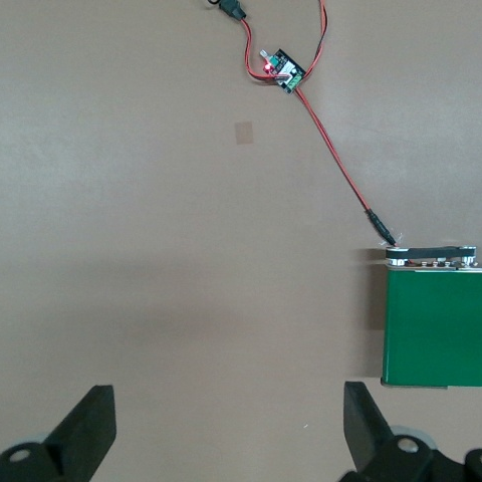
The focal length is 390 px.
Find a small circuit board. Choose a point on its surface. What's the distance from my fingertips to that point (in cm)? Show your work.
Where the fingertips would meet: at (231, 392), depth ≈ 16.4 cm
Small circuit board: at (280, 64), depth ≈ 51.4 cm
Ahead = object depth - fingertip depth = 51.4 - 16.4 = 35.0 cm
Right of the fingertips ≈ 4.3 cm
Down from the fingertips ≈ -30.2 cm
Total distance = √(ahead² + right² + down²) = √(35.0² + 4.3² + (-30.2)²) = 46.4 cm
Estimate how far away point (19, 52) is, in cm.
53.6
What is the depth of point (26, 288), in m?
0.58
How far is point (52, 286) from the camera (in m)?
0.57
